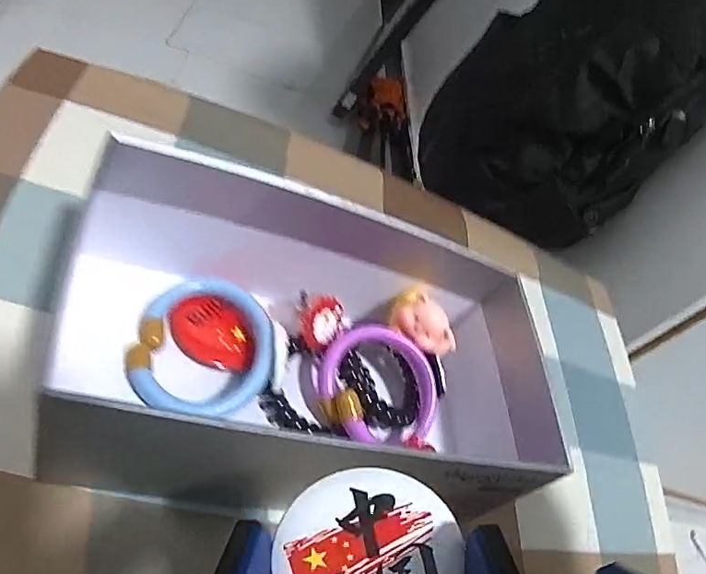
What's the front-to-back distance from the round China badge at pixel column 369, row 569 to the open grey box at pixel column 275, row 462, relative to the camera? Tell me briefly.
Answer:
The open grey box at pixel column 275, row 462 sits 4.8 cm further back.
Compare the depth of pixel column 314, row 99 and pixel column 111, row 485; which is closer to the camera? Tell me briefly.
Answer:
It's pixel column 111, row 485.
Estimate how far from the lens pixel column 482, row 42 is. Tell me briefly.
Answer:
66.7 cm, roughly.
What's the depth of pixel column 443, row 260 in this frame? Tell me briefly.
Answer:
It's 23.9 cm away.
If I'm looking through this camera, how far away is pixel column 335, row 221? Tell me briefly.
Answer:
That's 21.6 cm.
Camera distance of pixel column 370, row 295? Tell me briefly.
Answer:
Roughly 25.2 cm.
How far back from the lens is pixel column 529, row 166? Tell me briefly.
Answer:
Roughly 54.3 cm.
